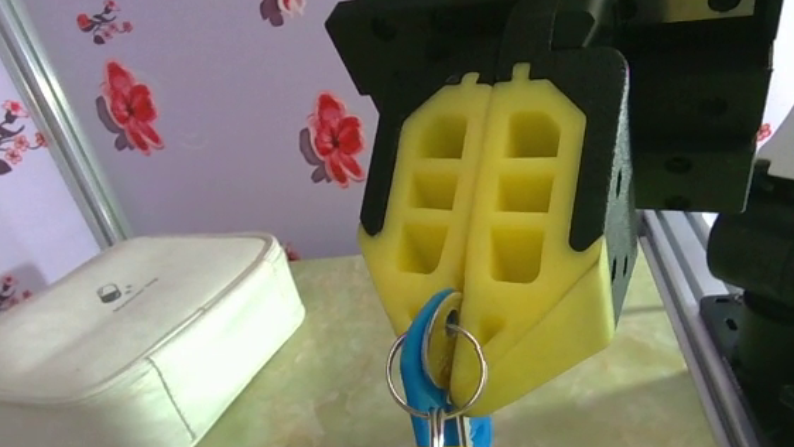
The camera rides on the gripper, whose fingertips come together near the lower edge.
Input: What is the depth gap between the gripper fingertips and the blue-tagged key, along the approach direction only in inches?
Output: 0.5 inches
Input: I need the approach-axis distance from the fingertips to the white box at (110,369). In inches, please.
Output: 9.5 inches
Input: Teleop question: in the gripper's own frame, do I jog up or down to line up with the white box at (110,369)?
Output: Down
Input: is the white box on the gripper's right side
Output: Nope
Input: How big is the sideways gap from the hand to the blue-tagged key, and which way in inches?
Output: Right by 0.2 inches
